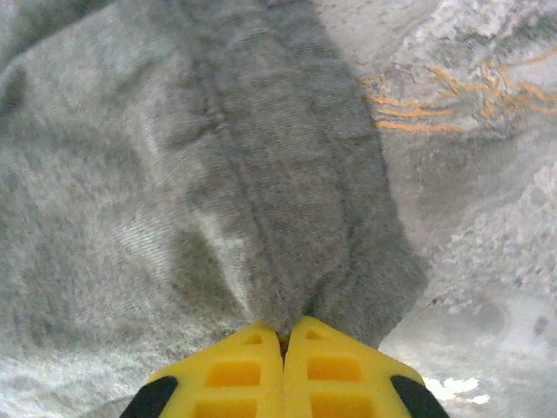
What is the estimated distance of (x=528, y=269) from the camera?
92mm

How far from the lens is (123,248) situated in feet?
0.41

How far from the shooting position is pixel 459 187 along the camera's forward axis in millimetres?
97

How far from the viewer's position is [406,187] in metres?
0.10

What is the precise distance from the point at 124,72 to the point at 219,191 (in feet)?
0.21

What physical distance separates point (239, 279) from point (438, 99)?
0.08 meters

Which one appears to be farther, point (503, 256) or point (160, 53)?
point (160, 53)

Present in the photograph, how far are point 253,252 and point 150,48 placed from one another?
0.08 metres

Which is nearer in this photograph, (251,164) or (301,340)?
(301,340)

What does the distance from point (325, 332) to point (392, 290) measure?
3.2 cm

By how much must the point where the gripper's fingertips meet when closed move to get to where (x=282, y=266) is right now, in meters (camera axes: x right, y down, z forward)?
(0.000, -0.019, 0.006)

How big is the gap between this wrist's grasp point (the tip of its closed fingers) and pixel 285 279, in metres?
0.02

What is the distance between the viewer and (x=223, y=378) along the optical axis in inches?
2.84

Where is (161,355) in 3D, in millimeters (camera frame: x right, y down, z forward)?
(-43, 53, 122)

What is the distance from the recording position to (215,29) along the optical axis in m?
0.12

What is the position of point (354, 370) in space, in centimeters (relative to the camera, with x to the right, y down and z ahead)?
(1.5, 3.3, 6.9)

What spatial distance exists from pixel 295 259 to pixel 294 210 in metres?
0.01

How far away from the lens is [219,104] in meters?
0.11

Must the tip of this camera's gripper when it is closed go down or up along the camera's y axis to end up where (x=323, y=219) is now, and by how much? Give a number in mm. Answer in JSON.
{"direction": "up", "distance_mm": 32}

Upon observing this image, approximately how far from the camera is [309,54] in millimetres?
110

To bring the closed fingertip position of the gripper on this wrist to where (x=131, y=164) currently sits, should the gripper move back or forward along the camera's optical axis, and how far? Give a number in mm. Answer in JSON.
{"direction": "forward", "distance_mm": 31}

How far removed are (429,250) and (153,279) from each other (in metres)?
0.09

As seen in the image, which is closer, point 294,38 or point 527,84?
point 527,84

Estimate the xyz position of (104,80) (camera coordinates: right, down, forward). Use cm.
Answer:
(-6.7, -4.9, 12.9)

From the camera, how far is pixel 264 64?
0.360 ft
